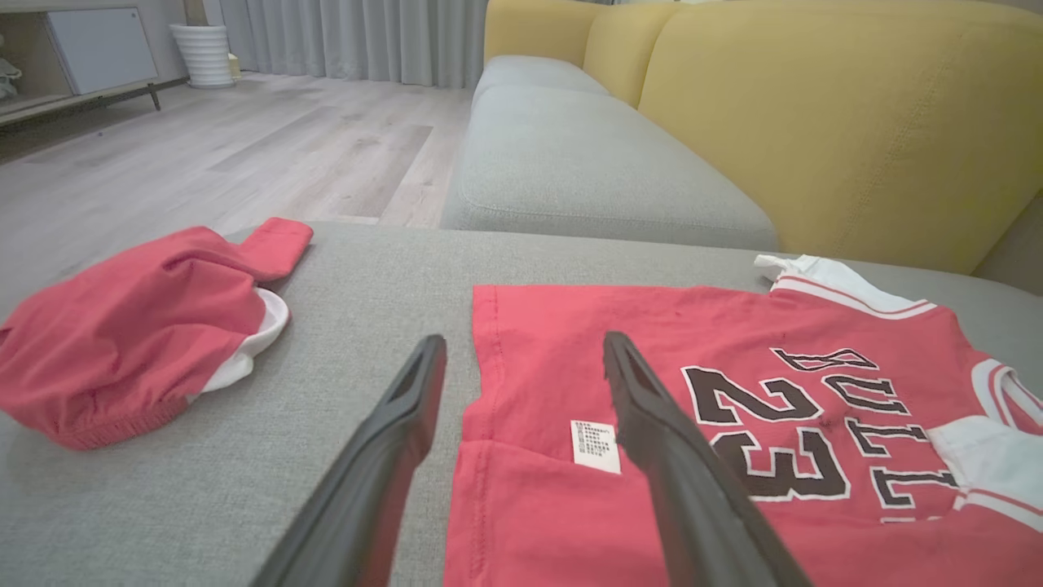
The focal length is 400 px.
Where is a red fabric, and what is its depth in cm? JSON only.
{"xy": [117, 341], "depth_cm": 19.9}
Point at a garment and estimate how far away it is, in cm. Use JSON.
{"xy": [870, 425], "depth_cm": 24.8}
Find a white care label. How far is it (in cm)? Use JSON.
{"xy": [596, 451], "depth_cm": 21.3}
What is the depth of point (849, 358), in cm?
28.2
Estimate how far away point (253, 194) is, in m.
1.33
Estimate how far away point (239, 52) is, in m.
3.16
